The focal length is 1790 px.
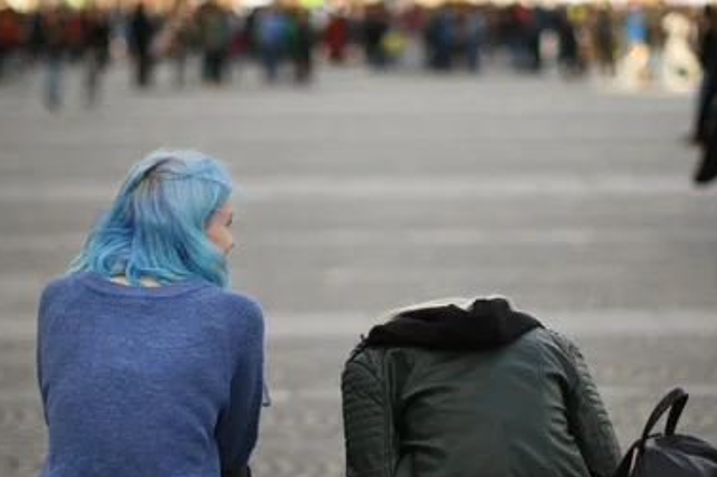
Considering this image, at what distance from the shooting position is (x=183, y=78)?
3908cm

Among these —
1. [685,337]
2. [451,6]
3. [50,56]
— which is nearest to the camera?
[685,337]

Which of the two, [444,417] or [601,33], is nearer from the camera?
[444,417]

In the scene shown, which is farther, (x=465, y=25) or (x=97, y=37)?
(x=465, y=25)

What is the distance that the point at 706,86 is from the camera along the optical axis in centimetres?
1293

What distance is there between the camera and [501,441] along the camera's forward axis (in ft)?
13.2

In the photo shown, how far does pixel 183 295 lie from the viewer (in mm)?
3996

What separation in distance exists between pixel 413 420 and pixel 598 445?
46cm

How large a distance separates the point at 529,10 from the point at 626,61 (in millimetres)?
2866

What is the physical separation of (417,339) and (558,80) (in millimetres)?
36362

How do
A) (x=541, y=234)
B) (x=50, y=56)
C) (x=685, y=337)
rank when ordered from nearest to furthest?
(x=685, y=337) < (x=541, y=234) < (x=50, y=56)

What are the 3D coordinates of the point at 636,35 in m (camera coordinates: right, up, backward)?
(6.06, 4.44, -38.99)

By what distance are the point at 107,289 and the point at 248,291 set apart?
22.8 ft

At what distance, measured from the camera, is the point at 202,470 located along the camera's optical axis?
397 cm

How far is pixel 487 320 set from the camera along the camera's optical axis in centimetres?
406

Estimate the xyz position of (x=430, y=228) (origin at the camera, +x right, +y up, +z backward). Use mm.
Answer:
(560, 74, -13842)

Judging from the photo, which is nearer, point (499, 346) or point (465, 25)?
point (499, 346)

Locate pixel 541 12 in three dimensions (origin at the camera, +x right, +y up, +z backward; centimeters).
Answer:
(443, 549, -4333)

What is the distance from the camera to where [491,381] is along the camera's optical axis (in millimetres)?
4064

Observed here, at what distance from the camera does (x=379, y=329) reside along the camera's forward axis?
416 centimetres

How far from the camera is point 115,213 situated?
4158mm

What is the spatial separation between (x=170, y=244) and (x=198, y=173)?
18 centimetres

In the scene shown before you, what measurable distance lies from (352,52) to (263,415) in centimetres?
4511
